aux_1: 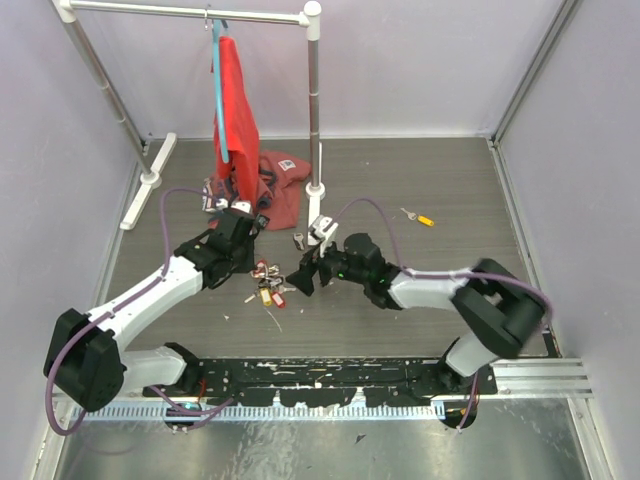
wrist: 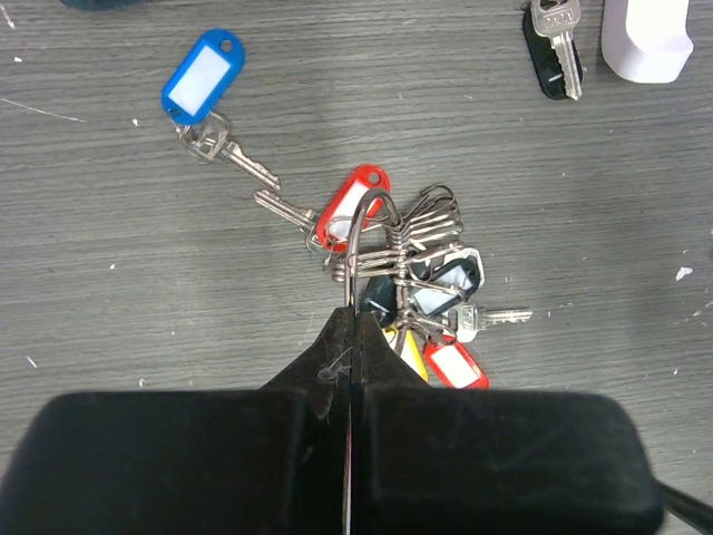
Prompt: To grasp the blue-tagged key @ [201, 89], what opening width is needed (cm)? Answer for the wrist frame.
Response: 2.2cm

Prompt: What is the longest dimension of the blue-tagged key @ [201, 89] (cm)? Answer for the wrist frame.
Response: 4.9cm

